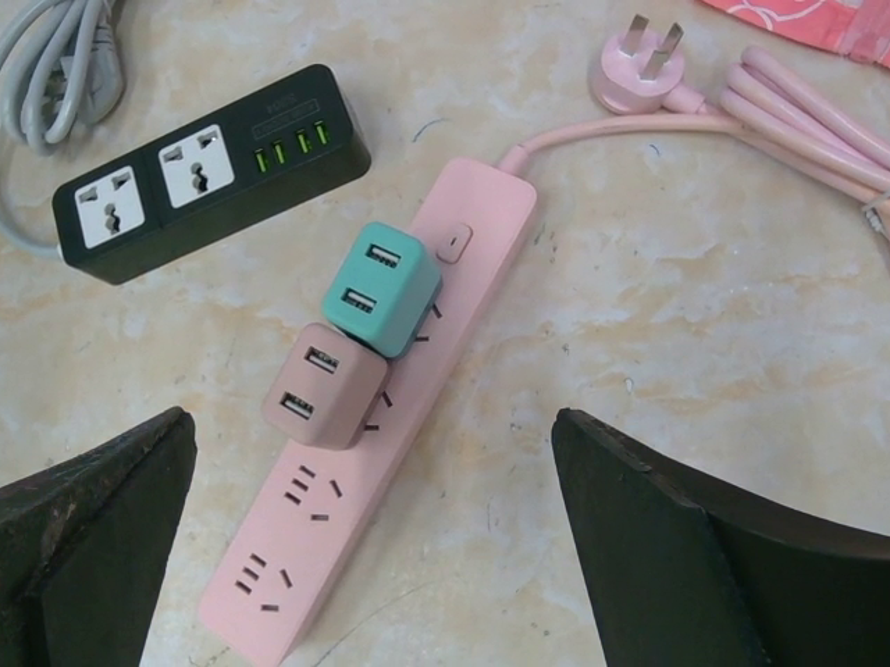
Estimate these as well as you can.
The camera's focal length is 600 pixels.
If the black power strip were pushed a little toward the right edge of the frame, would it get farther from the centre?
no

If the arm reached for the image centre instead of the black power strip, which way would it be off from the black power strip, right or left?
right

